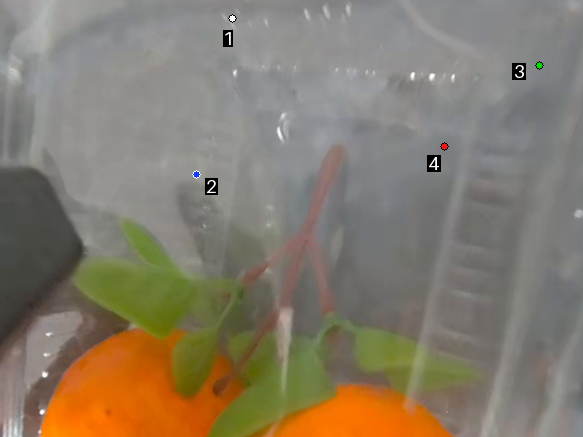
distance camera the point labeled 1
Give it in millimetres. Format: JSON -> {"value_mm": 177}
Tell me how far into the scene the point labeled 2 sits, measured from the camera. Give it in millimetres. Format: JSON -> {"value_mm": 177}
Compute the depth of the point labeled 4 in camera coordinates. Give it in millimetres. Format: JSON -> {"value_mm": 138}
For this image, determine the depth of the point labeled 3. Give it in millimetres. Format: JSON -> {"value_mm": 129}
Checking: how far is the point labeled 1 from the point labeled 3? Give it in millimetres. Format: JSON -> {"value_mm": 105}
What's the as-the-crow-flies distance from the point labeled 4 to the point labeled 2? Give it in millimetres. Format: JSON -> {"value_mm": 90}
